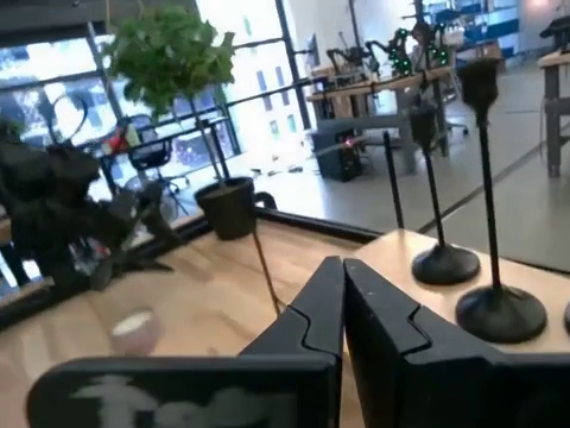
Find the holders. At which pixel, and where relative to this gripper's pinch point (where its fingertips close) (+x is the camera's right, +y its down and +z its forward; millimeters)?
(447, 265), offset (148, 35, 274)

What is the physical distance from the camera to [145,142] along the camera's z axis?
493.2 centimetres

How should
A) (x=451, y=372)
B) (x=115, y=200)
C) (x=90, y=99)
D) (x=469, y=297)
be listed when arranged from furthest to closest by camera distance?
1. (x=90, y=99)
2. (x=115, y=200)
3. (x=469, y=297)
4. (x=451, y=372)

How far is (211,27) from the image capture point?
69.0cm

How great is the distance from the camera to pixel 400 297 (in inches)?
3.01

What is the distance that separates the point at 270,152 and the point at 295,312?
5470 mm

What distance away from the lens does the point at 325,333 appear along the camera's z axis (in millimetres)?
64

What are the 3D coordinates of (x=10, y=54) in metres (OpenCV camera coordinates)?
(-2.986, -1.742, 4.368)

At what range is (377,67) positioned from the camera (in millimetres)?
3957

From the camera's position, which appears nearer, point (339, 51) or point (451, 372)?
point (451, 372)

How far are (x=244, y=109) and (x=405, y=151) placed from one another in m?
2.478

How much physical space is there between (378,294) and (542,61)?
120.20 inches

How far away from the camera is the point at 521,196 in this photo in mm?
2534

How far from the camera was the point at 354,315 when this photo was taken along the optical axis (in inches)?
3.46

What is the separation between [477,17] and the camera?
4.751m

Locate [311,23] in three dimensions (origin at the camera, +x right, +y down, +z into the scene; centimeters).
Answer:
(32.8, -228.0, 455.5)

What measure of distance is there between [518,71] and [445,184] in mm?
3606

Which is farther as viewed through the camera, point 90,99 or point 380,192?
point 90,99
